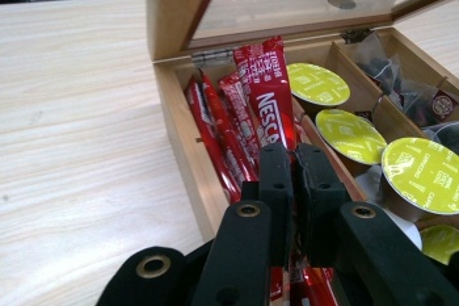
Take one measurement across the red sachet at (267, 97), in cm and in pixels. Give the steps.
Real size ≈ 1.9 cm
Edge pixels: (248, 103), (290, 92)
Size in pixels = sqrt((290 - 248)^2 + (103 - 92)^2) = 43 px
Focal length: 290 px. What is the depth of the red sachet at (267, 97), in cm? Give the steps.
Distance from the camera = focal length * real size / size in pixels = 290 * 1.9 / 43 = 12.8 cm
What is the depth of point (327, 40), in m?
0.243
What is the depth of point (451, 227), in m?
0.171
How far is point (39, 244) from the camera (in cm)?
18.8
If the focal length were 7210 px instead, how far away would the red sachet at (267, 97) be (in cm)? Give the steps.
Distance from the camera = focal length * real size / size in pixels = 7210 * 1.9 / 43 = 318.6 cm
